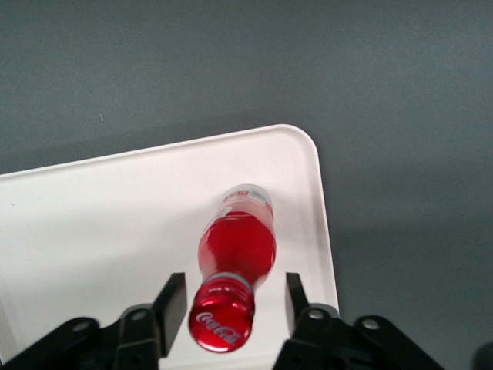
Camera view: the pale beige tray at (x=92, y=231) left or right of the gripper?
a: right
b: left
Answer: b
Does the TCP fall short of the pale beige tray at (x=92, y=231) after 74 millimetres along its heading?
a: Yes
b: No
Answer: a
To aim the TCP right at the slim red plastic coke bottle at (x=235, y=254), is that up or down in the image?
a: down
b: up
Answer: b
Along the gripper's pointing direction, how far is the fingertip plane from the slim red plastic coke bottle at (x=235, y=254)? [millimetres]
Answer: 8 millimetres.
